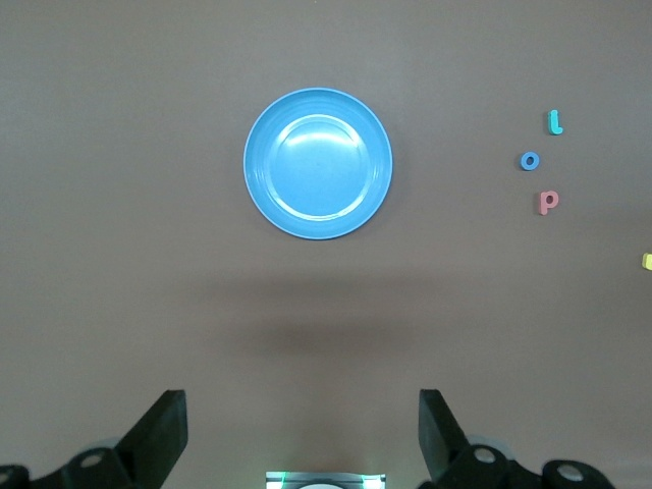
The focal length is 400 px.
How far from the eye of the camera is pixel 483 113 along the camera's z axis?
0.532m

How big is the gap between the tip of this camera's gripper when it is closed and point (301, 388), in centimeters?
46.2

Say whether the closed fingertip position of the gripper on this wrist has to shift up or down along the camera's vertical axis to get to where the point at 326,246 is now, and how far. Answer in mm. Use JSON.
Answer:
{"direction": "up", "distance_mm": 66}

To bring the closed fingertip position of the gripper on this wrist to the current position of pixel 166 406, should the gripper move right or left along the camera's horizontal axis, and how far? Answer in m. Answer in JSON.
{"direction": "left", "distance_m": 0.045}

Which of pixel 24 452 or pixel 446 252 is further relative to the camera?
pixel 24 452

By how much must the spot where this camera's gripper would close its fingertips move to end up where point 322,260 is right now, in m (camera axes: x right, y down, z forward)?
(0.001, -0.046, 0.403)

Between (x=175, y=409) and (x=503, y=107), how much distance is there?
1.794 ft

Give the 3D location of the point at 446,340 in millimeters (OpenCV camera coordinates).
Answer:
(175, 137, 587)

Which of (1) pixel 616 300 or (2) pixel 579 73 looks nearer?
(2) pixel 579 73

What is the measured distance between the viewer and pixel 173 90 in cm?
52.7

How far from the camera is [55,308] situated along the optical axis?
58.1 centimetres

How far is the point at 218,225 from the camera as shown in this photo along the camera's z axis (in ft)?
1.835

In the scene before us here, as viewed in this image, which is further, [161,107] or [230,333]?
[230,333]

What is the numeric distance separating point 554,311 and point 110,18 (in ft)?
2.419

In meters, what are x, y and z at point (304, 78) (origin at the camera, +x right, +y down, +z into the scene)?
(-0.034, -0.227, 0.525)

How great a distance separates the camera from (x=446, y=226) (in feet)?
1.833

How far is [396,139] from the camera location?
539 mm

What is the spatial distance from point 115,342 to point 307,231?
0.338m

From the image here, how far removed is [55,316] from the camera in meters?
0.583

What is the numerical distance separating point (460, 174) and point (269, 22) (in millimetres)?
326

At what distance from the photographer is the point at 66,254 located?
22.34 inches

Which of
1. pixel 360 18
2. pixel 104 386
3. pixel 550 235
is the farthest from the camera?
pixel 104 386

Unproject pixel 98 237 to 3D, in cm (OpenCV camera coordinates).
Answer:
(-33.2, -1.6, 56.3)

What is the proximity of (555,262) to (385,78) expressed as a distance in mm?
355

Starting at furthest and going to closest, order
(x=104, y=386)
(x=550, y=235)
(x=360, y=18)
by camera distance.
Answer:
(x=104, y=386)
(x=550, y=235)
(x=360, y=18)

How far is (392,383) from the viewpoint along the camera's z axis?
1.960 feet

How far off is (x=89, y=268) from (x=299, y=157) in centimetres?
34.6
